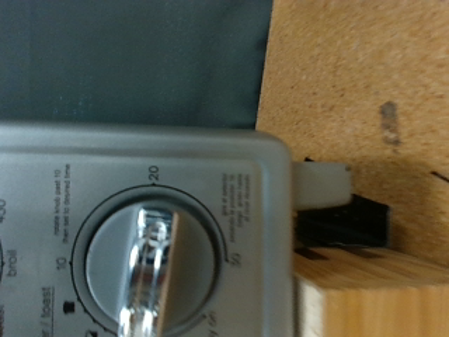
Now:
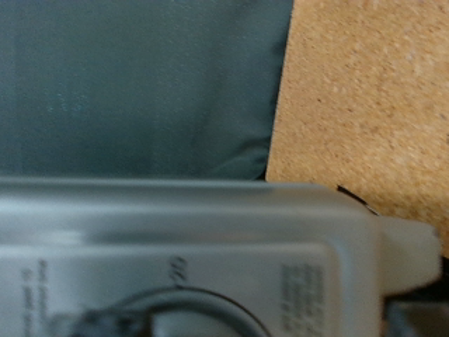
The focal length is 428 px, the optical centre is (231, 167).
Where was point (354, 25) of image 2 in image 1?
[317, 23]
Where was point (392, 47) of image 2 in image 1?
[343, 39]
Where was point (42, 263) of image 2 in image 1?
[67, 166]
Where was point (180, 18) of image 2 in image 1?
[174, 18]
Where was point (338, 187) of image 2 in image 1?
[306, 159]
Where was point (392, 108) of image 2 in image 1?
[343, 89]
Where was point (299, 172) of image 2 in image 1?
hidden
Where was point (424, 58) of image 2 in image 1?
[365, 47]
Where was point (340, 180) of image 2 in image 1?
[307, 153]
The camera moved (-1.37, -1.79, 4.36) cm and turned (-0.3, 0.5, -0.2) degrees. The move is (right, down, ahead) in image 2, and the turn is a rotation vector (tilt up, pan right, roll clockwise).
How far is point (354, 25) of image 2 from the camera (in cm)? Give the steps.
Same point in image 1: (317, 23)
Lens distortion: small
With the camera's turn undone = (317, 23) rotated by (0.3, -0.5, 0.2) degrees = (314, 21)
Shift in x = 314 - 354 = -40 px
Pixels from centre = 314 - 231 = 83 px
Depth = (focal length * move right - pixels from centre * move ahead) / shift = (428 * (-1.37) - 83 * 4.36) / (-40) = (-586.36 - 361.88) / (-40) = -948.24 / (-40) = 23.7 cm
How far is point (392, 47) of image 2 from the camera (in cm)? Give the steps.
Same point in image 1: (343, 39)
Lens distortion: small
With the camera's turn undone = (343, 39) rotated by (0.3, -0.5, 0.2) degrees = (340, 37)
Shift in x = 340 - 392 = -52 px
Pixels from centre = 340 - 231 = 109 px
Depth = (focal length * move right - pixels from centre * move ahead) / shift = (428 * (-1.37) - 109 * 4.36) / (-52) = (-586.36 - 475.24) / (-52) = -1061.6 / (-52) = 20.4 cm
